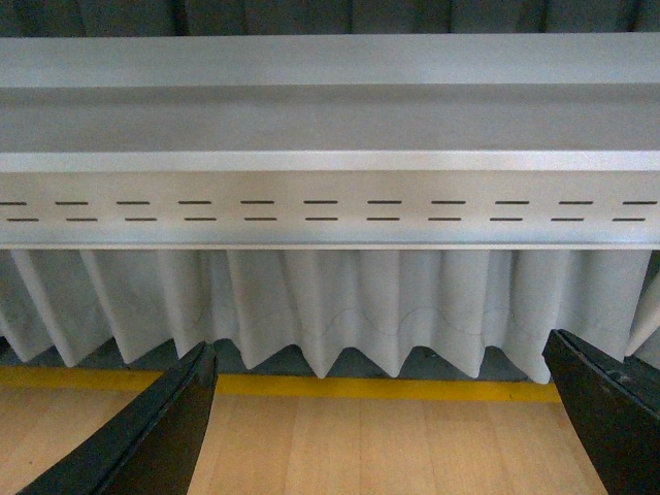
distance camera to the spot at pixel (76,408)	73.6 centimeters
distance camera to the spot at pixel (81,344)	74.0 centimeters
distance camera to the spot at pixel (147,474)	7.1 centimeters
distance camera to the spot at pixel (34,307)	79.6 centimeters
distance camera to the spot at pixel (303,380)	78.1 centimeters
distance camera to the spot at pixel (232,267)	74.2 centimeters
